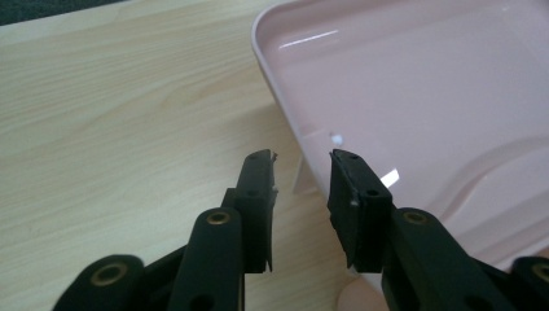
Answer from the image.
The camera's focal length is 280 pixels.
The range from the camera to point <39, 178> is 0.215 meters.
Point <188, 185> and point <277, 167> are 0.074 meters apart.
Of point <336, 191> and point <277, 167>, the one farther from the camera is point <277, 167>.
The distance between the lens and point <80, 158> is 0.221 meters.
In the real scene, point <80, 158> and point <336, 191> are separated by 0.214 meters, point to point.
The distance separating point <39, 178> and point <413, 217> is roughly 0.259 meters.
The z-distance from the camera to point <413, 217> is 0.074 meters.
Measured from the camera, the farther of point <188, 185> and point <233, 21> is point <233, 21>.
